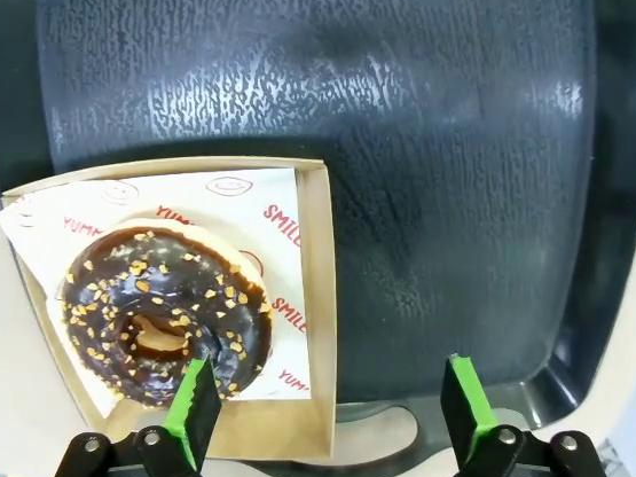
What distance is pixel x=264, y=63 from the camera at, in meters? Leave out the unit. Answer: 0.151
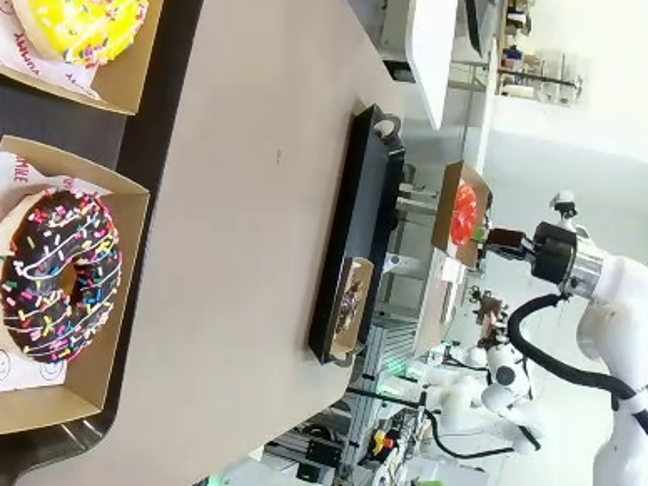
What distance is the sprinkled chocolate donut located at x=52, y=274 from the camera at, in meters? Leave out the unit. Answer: 0.275
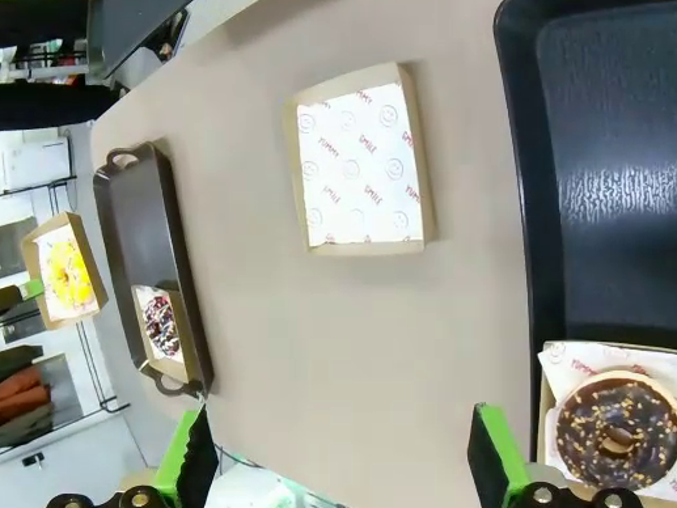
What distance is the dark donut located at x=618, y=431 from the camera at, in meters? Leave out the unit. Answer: 0.258
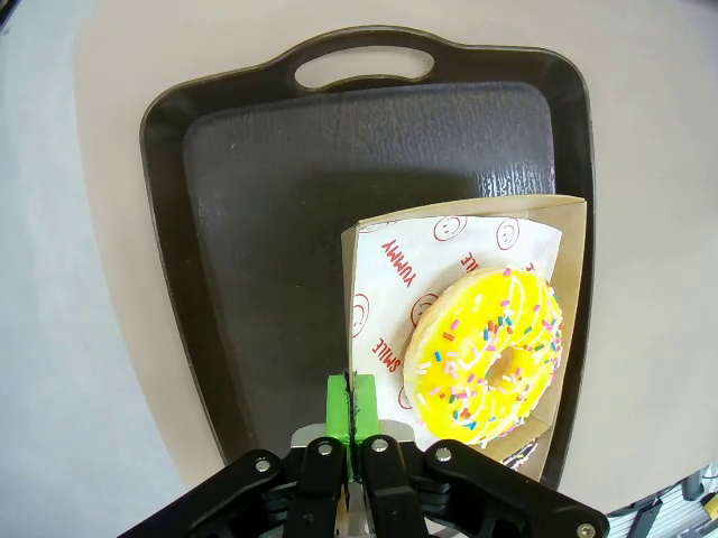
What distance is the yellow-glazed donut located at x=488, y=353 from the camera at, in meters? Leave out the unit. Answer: 0.164
